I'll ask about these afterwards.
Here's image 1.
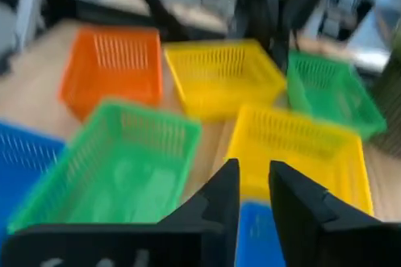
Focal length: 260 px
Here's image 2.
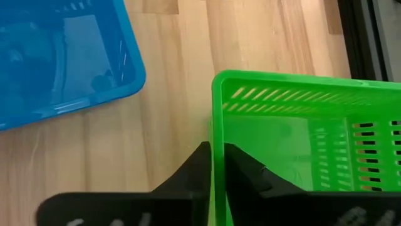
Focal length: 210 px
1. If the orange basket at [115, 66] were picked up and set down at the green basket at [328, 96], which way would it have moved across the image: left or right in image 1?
right
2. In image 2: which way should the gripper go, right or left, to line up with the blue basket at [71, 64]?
left
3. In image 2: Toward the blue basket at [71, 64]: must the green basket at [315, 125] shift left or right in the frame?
left
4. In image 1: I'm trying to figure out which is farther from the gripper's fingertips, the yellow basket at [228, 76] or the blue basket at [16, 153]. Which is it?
yellow basket
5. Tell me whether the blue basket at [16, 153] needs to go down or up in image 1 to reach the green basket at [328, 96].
up
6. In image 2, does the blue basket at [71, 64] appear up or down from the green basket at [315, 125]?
up
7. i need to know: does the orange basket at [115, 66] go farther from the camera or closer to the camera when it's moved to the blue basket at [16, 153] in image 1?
closer
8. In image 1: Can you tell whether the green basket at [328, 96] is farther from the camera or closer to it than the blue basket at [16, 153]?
farther
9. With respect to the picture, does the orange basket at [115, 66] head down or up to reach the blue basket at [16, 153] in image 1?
down
